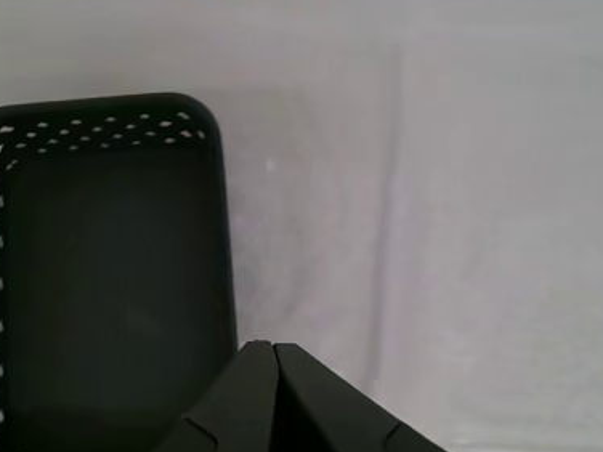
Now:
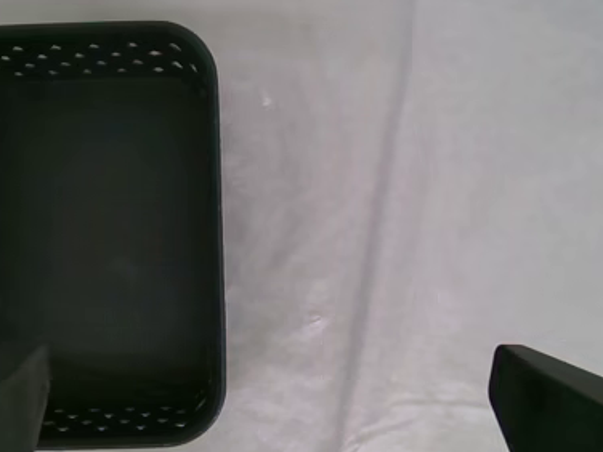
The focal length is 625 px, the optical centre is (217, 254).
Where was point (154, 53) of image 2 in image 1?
[165, 124]
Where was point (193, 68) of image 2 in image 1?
[200, 134]
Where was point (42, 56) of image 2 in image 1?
[64, 132]
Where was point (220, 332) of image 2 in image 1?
hidden
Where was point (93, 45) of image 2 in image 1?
[110, 118]
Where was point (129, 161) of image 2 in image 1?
[144, 224]
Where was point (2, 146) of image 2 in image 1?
[27, 216]
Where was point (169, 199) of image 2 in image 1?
[182, 258]
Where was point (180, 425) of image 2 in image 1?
out of view
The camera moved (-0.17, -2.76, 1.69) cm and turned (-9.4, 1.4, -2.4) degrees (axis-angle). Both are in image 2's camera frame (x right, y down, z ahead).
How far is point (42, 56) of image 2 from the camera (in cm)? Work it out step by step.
Same point in image 1: (64, 132)
Lens distortion: small
Without the rotation = (64, 132) rotated by (9.4, -1.4, 2.4) degrees = (48, 13)
Disparity in y = 13 − 56 = -43 px
Pixels from centre = 13 − 254 = -241 px
Depth = (focal length × move down − pixels from centre × move ahead) ÷ disparity = (625 × (-2.76) − (-241) × 1.69) ÷ (-43) = (-1725 − (-407.29)) ÷ (-43) = -1317.71 ÷ (-43) = 30.6 cm
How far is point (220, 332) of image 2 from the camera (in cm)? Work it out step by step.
Same point in image 1: hidden, so can't triangulate
Depth ≈ 28.5 cm
